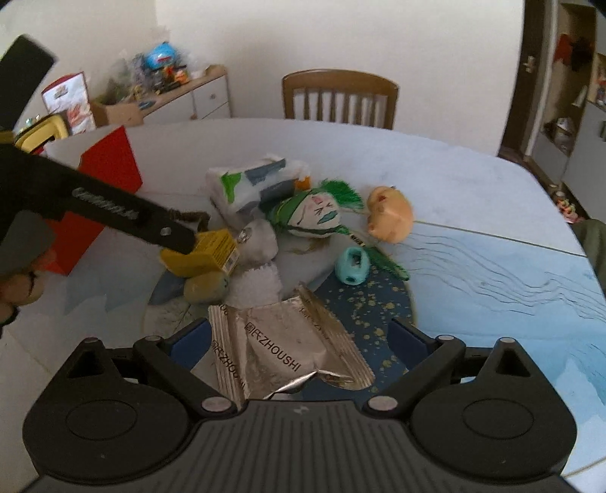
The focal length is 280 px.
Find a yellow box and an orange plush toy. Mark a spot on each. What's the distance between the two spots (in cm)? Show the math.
Yellow box: at (215, 252), depth ≈ 22.3 cm
Orange plush toy: at (390, 220), depth ≈ 25.6 cm
Gap in the image plane ≈ 15.6 cm
Depth gap = 25.6 - 22.3 = 3.3 cm
Straight-line distance = √(gap in the image plane² + depth gap²) = √(15.6² + 3.3²) = 15.9 cm
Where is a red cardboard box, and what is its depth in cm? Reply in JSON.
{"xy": [110, 161], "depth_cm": 31.8}
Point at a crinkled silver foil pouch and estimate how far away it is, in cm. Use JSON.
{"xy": [268, 350], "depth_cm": 17.2}
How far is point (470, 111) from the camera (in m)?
0.945
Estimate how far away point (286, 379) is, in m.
0.160
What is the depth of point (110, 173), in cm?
32.3
